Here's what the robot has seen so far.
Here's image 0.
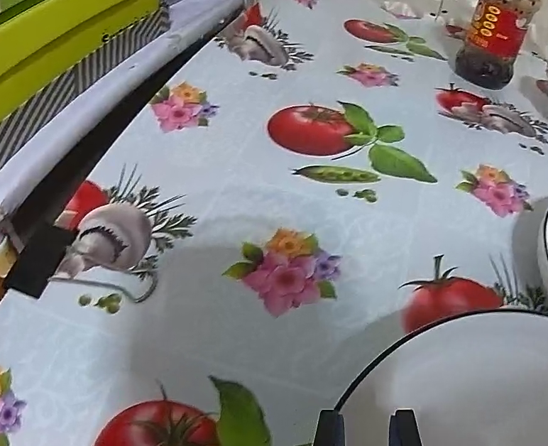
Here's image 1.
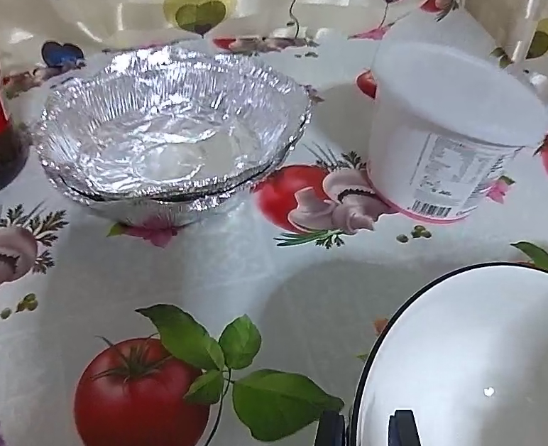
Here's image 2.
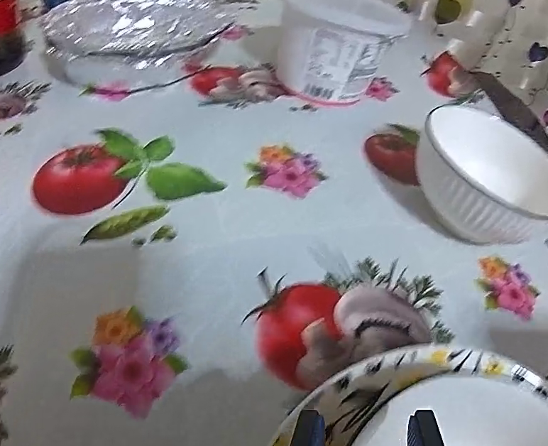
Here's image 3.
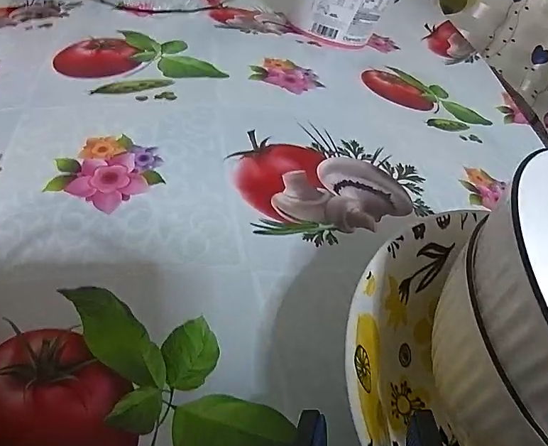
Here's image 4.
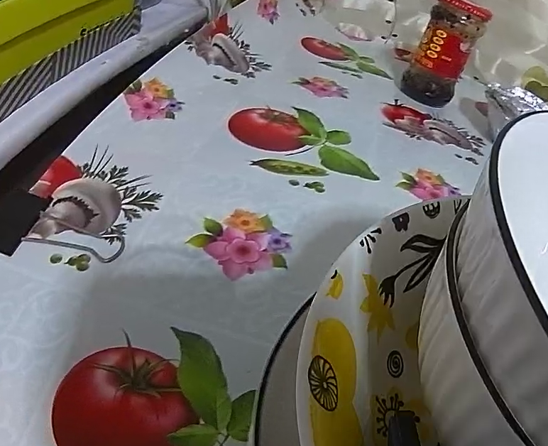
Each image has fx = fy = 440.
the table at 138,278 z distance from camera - 8.9 inches
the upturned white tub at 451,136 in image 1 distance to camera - 8.8 inches
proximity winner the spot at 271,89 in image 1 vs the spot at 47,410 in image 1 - The spot at 47,410 in image 1
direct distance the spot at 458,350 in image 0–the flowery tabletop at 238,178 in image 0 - 7.4 inches
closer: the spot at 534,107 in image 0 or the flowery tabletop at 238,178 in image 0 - The flowery tabletop at 238,178 in image 0
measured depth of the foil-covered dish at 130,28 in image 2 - 16.4 inches
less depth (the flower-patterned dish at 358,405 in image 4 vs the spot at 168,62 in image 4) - The flower-patterned dish at 358,405 in image 4
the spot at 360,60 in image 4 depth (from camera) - 21.6 inches
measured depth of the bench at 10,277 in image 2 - 8.4 inches
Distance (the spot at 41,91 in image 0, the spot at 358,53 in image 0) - 12.3 inches
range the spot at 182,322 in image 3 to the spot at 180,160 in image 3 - 3.8 inches
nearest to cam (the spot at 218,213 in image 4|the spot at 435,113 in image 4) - The spot at 218,213 in image 4
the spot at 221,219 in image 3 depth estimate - 7.9 inches
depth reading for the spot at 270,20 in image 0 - 16.9 inches
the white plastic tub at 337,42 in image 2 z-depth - 13.1 inches
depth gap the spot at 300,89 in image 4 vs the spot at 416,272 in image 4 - 11.9 inches
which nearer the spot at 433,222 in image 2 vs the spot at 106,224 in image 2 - The spot at 106,224 in image 2
